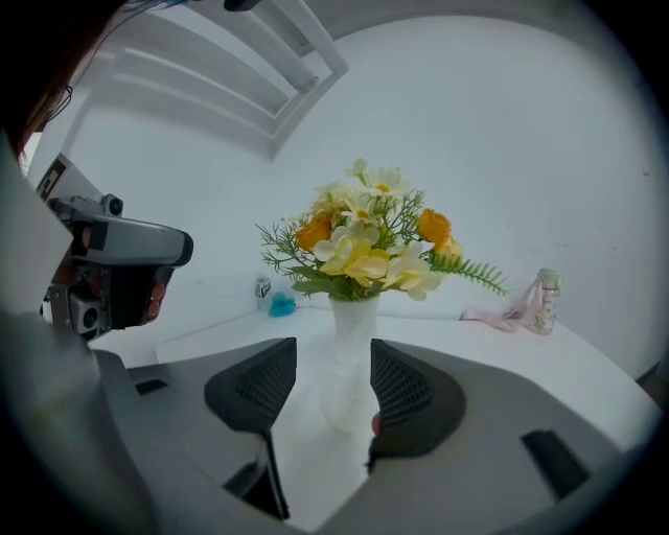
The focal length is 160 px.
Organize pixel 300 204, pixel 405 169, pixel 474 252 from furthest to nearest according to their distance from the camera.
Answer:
pixel 300 204
pixel 405 169
pixel 474 252

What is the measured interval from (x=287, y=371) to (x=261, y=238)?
0.738 metres

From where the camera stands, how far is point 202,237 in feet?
1.576

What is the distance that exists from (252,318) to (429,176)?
33.37 inches

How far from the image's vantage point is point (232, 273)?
1.937 feet

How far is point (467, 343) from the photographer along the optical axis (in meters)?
0.310

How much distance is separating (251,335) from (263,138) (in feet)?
3.186

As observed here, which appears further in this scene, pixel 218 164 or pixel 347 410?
pixel 218 164

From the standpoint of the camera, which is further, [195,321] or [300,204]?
[300,204]

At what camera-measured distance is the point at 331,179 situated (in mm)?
603

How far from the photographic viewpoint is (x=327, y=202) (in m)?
0.146

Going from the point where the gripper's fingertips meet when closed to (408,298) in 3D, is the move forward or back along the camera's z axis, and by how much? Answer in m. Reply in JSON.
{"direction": "forward", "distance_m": 0.403}

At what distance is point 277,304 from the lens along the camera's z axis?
26.57 inches

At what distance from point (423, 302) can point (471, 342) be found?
7.84 inches

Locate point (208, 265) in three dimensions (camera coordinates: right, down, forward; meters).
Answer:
(-0.479, 0.003, 0.503)

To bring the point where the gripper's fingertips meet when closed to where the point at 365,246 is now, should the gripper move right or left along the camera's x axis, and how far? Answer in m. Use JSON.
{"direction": "right", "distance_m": 0.030}

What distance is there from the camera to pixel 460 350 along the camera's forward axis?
0.957 feet

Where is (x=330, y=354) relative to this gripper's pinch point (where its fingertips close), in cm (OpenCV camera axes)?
(-0.4, 16.8, 25.2)

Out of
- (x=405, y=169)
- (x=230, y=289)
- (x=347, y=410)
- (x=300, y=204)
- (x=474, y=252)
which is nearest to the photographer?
(x=347, y=410)

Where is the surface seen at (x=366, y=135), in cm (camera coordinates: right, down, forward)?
(12.1, -51.1, 51.2)

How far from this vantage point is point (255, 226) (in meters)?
0.688

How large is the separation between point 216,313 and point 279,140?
3.021 feet

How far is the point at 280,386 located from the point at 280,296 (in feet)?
2.214

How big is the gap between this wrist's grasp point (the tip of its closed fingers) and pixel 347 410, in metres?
0.198

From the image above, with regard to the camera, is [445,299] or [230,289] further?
[230,289]

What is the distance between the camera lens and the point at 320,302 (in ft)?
2.274

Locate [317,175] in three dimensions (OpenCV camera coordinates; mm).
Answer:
(-79, -394, 632)
